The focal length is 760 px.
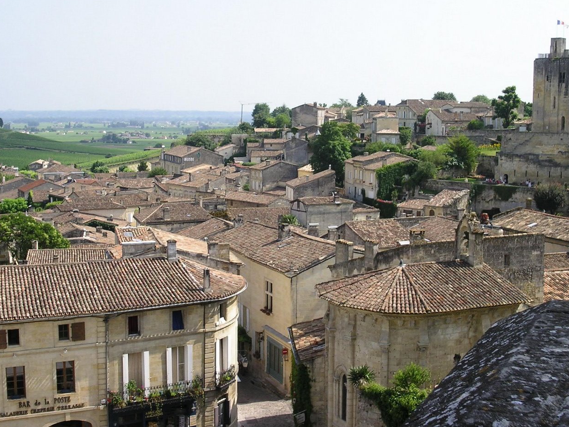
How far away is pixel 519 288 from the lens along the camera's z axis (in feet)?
92.2

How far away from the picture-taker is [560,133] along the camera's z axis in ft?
242

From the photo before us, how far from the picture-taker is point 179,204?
63897 mm

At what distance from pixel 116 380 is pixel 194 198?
175ft

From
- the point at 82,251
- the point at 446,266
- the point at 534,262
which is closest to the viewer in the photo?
the point at 446,266

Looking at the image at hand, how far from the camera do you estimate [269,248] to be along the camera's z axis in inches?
1492

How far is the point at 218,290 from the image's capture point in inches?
1128

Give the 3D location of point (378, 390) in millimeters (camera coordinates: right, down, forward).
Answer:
(2566, 4802, 20804)

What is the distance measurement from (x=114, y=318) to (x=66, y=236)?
31159 mm

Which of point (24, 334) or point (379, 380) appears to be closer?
point (379, 380)

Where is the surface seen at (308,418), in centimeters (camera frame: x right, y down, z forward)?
(78, 660, 2475)

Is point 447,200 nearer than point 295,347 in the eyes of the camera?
No

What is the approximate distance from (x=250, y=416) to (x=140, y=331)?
21.4 ft

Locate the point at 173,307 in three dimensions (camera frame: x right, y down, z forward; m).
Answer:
(-3.99, 3.36, 27.47)

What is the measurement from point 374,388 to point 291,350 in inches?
380

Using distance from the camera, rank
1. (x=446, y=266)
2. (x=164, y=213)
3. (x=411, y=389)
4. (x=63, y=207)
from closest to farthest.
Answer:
(x=411, y=389)
(x=446, y=266)
(x=164, y=213)
(x=63, y=207)

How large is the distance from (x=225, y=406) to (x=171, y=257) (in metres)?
6.21

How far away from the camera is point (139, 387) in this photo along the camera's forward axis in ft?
89.0

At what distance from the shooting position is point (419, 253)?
90.1ft

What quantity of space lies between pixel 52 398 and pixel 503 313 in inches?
600

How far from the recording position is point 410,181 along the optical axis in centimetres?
7828

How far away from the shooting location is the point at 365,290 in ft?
73.9

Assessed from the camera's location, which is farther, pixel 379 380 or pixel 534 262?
pixel 534 262
